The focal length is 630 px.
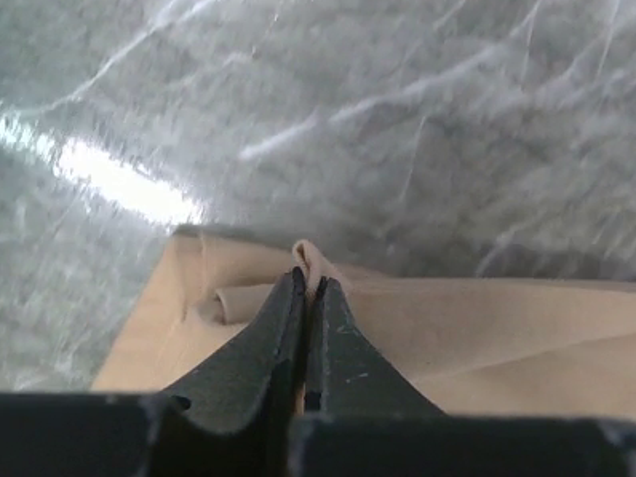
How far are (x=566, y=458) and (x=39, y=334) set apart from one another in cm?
20.3

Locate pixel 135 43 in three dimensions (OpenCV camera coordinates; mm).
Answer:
(-52, -55, 177)

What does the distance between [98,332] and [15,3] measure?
10.2 centimetres

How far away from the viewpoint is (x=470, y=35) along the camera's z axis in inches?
6.95

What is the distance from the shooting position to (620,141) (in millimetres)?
187

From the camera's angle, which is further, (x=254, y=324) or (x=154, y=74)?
(x=154, y=74)

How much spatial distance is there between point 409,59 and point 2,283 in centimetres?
14.4

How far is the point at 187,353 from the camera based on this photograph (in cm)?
20.4

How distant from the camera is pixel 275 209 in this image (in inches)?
7.59

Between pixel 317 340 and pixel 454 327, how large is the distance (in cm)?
9.8

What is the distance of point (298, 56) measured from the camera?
178mm

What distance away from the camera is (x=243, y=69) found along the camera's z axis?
0.179m

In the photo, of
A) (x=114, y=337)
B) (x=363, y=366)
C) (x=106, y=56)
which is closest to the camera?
(x=363, y=366)

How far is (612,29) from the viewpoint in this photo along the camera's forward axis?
176mm

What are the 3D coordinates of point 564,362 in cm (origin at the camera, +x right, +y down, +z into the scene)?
(8.4, 4.2, 21.0)

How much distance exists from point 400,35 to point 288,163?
0.162 feet

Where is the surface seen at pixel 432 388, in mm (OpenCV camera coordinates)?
(38, 50, 208)

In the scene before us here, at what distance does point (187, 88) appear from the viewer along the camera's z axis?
0.593 ft

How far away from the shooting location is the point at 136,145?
0.610ft

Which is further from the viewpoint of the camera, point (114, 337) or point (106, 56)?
point (114, 337)

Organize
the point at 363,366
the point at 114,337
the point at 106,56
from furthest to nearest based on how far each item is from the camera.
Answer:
the point at 114,337
the point at 106,56
the point at 363,366

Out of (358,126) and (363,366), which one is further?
(358,126)

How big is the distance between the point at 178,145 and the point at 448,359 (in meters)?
0.106
